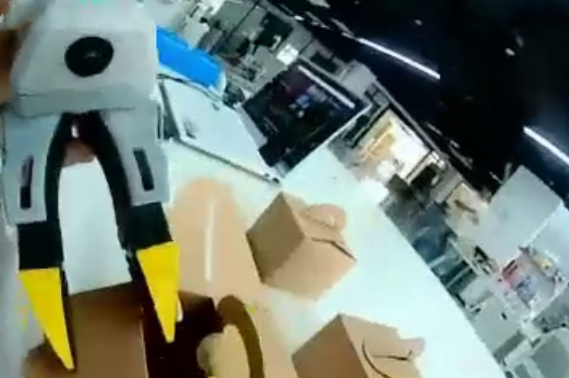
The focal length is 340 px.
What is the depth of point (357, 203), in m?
1.114
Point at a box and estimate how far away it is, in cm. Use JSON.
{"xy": [297, 243], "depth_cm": 37.7}
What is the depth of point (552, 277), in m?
2.919
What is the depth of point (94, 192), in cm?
31.3
